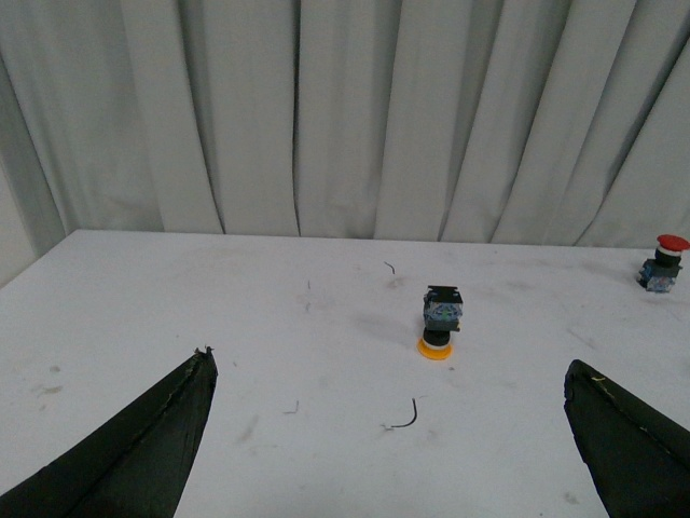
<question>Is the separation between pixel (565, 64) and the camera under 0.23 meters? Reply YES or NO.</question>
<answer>NO</answer>
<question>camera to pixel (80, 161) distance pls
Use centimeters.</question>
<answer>61.6</answer>
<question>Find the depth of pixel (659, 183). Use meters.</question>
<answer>0.635</answer>
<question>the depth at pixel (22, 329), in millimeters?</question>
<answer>495</answer>
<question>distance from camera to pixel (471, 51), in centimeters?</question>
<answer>53.4</answer>
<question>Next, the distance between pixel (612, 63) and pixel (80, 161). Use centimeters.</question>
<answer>73.2</answer>
